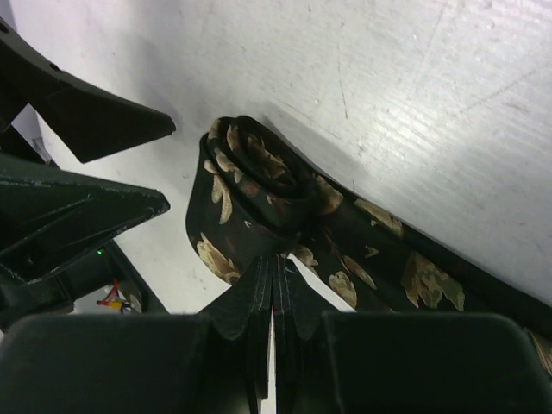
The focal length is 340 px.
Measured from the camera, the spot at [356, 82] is 14.2 cm away.
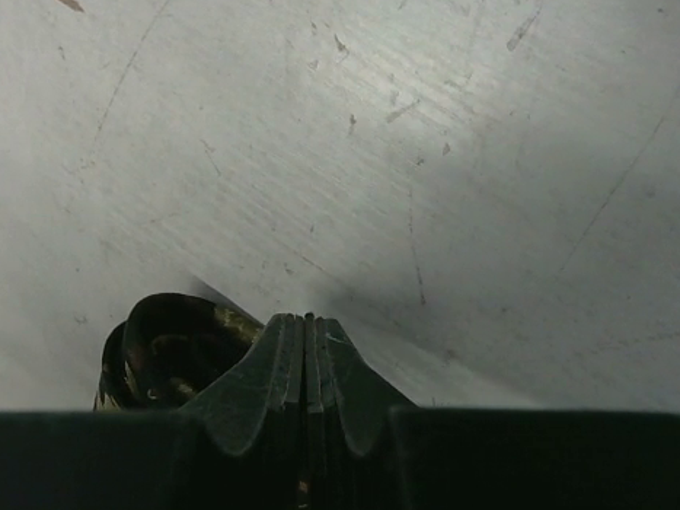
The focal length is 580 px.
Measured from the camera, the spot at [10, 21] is 17.4 cm away.
